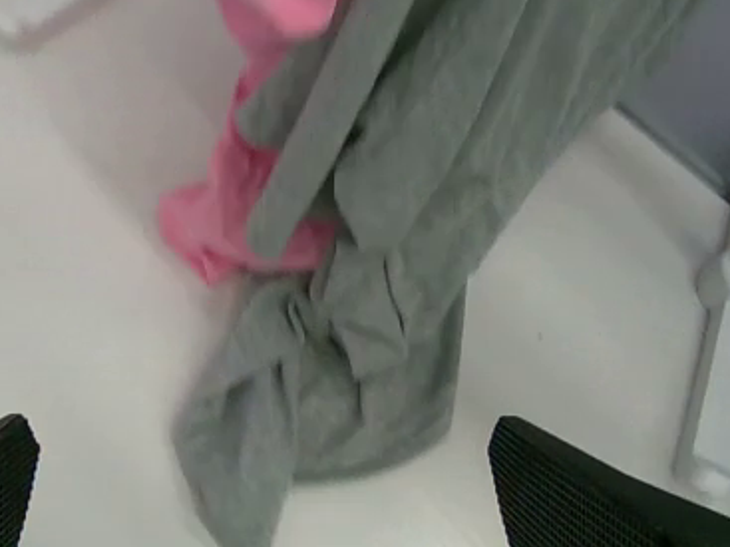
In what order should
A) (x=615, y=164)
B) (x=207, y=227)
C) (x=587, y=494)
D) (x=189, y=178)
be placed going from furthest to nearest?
1. (x=615, y=164)
2. (x=189, y=178)
3. (x=207, y=227)
4. (x=587, y=494)

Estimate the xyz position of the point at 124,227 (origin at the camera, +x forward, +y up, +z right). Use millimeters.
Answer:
(503, 30, -159)

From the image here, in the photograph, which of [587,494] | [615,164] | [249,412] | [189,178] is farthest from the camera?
[615,164]

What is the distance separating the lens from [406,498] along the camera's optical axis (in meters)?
0.450

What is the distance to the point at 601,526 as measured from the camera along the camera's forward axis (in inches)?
4.14

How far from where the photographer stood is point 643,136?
0.697 metres

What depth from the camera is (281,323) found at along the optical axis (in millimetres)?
470

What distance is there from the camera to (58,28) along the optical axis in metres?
0.584

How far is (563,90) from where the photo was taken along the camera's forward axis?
45.3 centimetres

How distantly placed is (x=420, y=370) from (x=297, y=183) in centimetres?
17.2

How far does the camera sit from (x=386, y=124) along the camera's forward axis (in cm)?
36.6

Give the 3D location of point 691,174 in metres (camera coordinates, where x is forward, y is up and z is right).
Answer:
(0.686, 0.081, 0.268)

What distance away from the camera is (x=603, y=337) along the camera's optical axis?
22.03 inches

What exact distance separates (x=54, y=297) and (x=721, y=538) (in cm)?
43.6

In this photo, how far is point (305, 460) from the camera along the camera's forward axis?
0.440m

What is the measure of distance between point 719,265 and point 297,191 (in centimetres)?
36.0

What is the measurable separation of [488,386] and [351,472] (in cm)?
11.5

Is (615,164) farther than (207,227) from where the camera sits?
Yes

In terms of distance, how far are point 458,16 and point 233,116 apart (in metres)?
0.170

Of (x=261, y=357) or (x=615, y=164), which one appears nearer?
(x=261, y=357)

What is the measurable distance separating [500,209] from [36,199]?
0.974ft

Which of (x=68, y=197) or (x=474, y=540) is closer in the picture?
(x=474, y=540)

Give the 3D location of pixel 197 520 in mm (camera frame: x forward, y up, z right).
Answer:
(408, -135, -91)
